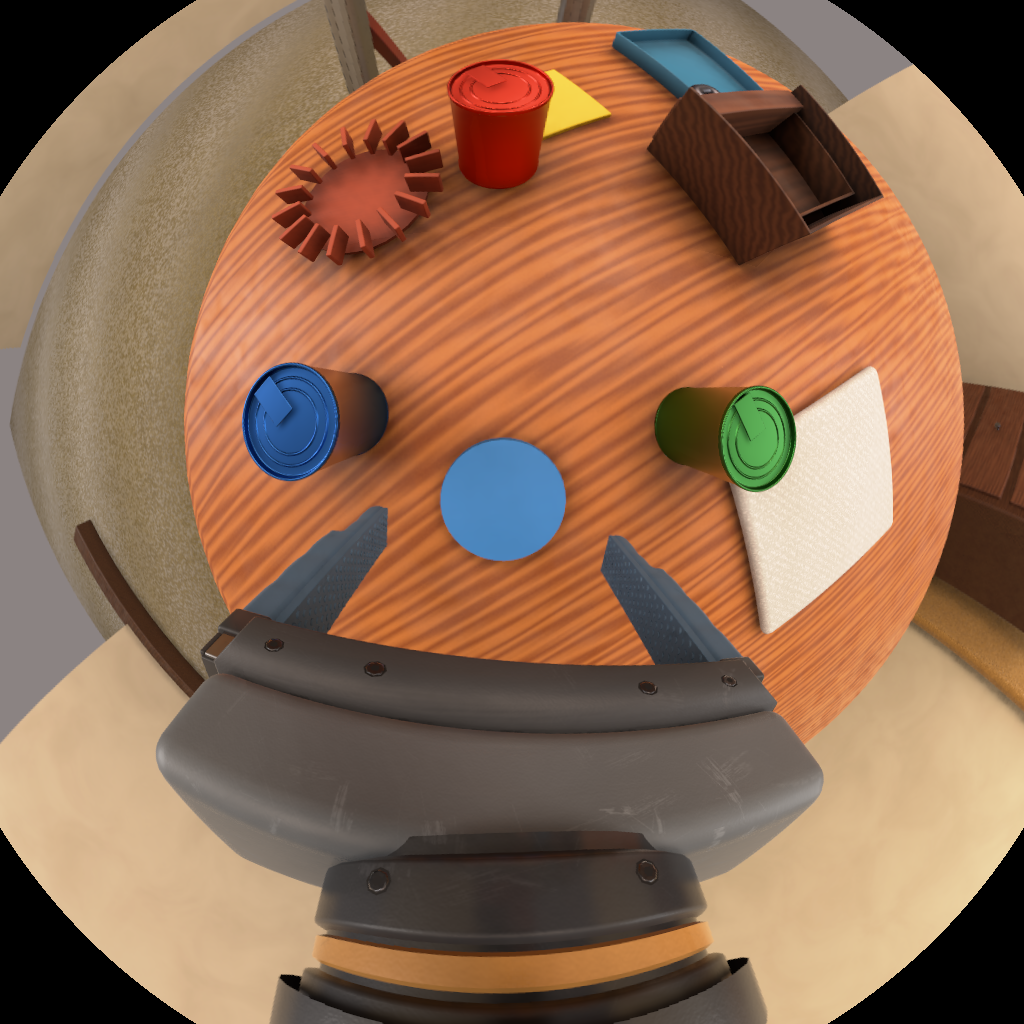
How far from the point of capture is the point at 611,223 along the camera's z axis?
0.206 meters

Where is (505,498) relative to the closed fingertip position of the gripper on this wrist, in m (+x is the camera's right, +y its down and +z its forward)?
(0.004, -0.026, 0.046)

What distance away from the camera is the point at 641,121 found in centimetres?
16.9

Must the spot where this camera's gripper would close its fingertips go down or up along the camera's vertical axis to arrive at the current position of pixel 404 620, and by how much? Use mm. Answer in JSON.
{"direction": "down", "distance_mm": 76}

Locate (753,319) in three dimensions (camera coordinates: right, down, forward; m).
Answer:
(0.204, -0.162, 0.228)

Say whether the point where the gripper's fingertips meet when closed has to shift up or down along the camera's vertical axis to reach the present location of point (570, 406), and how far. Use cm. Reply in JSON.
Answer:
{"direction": "up", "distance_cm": 9.1}

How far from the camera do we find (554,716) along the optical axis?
61 millimetres

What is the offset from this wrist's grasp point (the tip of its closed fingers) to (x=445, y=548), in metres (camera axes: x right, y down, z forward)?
(-0.043, 0.011, 0.067)

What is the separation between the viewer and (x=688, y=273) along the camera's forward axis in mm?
218

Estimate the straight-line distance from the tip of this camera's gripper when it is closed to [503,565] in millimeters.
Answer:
77

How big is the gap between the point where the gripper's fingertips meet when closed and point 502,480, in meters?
0.057

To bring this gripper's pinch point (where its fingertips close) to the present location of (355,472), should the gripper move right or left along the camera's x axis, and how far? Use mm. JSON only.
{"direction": "left", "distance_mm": 109}

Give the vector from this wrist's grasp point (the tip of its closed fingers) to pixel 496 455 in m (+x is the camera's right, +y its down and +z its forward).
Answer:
(-0.002, -0.055, 0.037)

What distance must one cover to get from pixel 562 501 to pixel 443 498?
84 mm

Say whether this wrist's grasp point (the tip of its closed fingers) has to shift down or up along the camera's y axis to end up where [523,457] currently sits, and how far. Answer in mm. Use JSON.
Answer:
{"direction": "up", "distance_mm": 54}

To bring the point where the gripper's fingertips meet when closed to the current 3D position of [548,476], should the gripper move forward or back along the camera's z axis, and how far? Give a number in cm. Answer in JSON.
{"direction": "forward", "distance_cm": 4.3}

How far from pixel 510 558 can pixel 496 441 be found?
0.086 metres

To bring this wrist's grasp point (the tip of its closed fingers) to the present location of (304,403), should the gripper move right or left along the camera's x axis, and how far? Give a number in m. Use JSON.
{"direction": "left", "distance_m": 0.096}

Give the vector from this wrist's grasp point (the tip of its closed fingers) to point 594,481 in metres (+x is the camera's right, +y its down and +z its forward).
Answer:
(0.070, -0.039, 0.057)

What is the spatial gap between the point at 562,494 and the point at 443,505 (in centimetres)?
8.4
